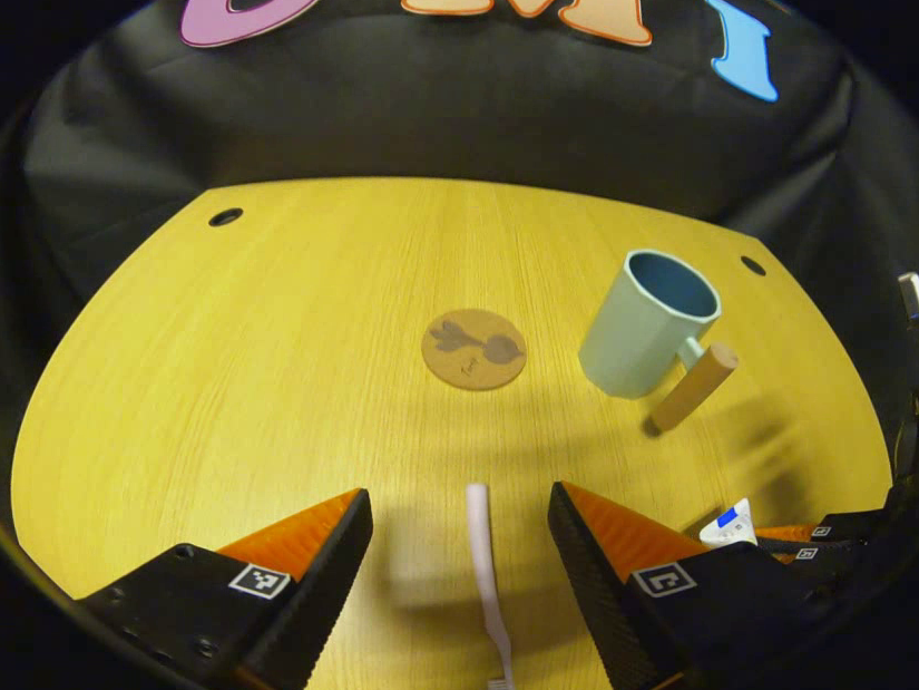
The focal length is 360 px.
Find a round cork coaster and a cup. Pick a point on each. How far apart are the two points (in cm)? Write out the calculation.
Round cork coaster: pixel (473, 349), depth ≈ 27.3 cm
Cup: pixel (648, 323), depth ≈ 20.3 cm
Gap in the image plane ≈ 11.1 cm
Depth gap = 27.3 − 20.3 = 7.0 cm
Straight-line distance = √(gap in the image plane² + depth gap²) = √(11.1² + 7.0²) = 13.1 cm
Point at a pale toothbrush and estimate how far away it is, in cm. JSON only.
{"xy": [484, 574], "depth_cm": 15.9}
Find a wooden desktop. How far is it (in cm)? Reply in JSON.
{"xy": [250, 362], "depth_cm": 24.4}
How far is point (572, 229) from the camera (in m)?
0.425
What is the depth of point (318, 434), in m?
0.214
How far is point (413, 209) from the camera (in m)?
0.421
